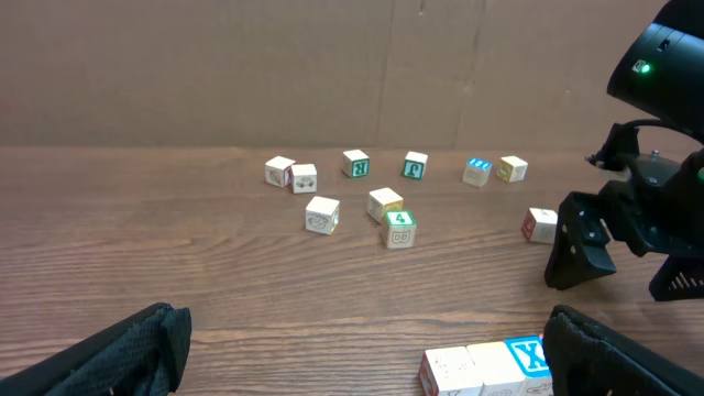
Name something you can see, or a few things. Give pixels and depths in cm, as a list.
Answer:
- white cube (450, 372): 23.6 cm

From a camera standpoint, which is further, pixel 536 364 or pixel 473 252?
pixel 473 252

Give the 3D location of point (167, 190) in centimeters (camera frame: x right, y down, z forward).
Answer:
(-24.0, -1.1, 46.0)

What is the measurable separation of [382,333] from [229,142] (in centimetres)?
44.8

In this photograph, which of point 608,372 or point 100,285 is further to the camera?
point 100,285

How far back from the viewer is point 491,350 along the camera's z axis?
0.828 ft

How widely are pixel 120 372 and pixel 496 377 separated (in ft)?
0.76

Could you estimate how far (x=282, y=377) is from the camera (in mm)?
254

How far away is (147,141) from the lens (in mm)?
597

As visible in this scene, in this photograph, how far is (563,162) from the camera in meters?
0.65

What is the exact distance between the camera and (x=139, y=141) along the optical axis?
0.60 metres

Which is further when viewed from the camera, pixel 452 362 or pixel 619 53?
pixel 619 53

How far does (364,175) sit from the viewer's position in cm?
53.7

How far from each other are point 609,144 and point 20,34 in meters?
0.75

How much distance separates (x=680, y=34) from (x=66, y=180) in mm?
629

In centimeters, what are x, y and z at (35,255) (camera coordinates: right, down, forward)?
(-30.6, 5.4, 34.1)

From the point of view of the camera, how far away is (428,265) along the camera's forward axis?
37.2 cm

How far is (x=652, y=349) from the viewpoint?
30.0 centimetres
